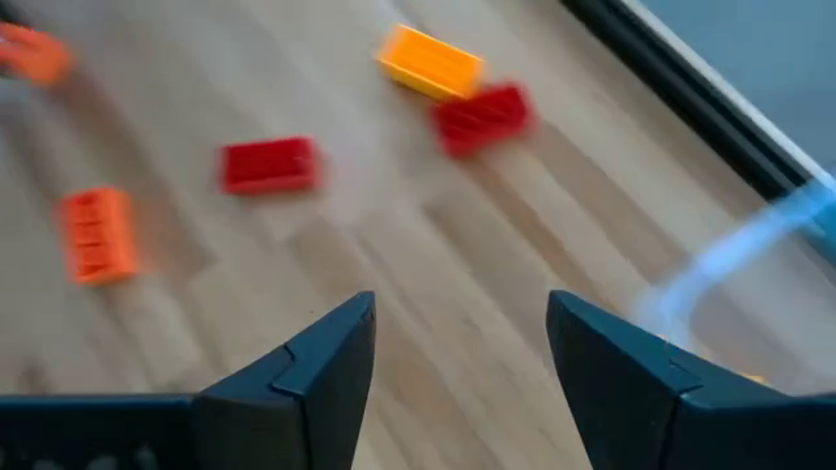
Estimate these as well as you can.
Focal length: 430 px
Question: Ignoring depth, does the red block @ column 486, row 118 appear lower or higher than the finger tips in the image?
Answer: higher

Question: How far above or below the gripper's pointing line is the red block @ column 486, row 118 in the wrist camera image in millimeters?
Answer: up by 30 mm

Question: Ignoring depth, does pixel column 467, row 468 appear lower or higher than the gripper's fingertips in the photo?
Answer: lower

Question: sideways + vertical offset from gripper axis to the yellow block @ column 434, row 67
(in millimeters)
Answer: left by 5 mm, then up by 63 mm

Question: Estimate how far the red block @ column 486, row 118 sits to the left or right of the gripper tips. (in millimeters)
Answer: right by 30 mm

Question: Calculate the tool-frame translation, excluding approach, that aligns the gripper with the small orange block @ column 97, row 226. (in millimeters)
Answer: left by 242 mm, then down by 41 mm

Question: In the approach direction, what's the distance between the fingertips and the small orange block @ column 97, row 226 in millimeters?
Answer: about 182 mm

